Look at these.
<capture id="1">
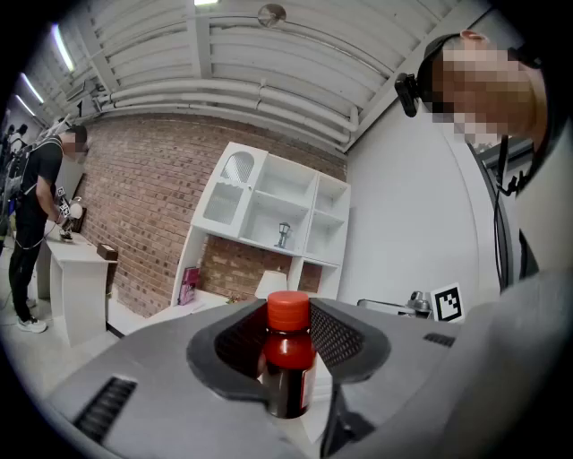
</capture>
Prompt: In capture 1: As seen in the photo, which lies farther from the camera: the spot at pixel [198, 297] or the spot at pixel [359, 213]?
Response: spot at pixel [359, 213]

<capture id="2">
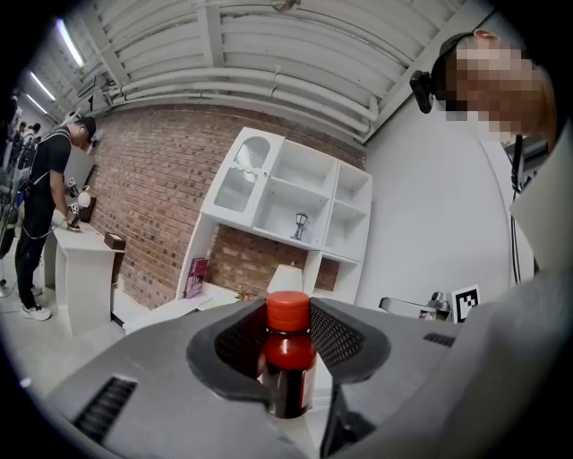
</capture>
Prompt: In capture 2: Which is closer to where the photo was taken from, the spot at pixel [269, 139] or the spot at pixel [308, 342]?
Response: spot at pixel [308, 342]

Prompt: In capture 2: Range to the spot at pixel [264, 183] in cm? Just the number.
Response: 73.4

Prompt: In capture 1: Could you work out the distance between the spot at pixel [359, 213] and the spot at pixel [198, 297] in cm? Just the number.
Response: 147.5

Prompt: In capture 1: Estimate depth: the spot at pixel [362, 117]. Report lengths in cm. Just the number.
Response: 112.2

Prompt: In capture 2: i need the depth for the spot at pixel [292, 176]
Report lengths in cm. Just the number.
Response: 106.0

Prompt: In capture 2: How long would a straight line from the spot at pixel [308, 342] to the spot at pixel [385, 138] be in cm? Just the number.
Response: 173.2

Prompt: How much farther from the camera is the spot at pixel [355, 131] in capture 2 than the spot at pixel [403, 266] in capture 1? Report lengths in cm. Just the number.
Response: 56.6

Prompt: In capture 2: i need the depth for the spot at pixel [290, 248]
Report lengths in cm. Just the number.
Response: 103.6

